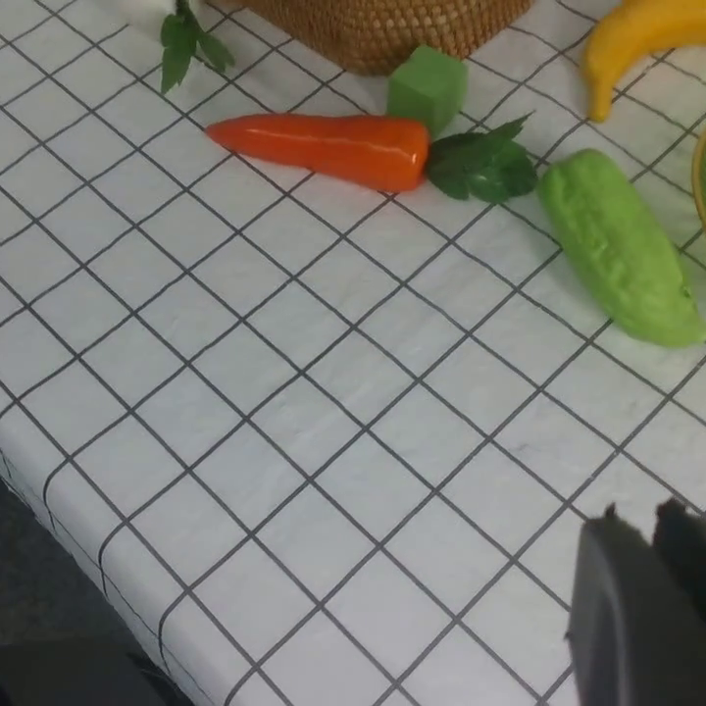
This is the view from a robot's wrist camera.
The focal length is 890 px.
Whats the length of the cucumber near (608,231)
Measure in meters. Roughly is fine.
close to 0.12m
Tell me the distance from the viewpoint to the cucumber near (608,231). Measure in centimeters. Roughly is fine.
I'd say 46cm.
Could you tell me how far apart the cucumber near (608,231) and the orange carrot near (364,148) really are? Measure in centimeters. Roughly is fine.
15cm or so.
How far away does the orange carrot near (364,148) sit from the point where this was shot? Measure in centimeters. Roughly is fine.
Close to 51cm.
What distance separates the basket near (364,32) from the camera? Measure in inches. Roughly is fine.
Looks like 22in.
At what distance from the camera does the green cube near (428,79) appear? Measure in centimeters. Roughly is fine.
Depth: 53cm.
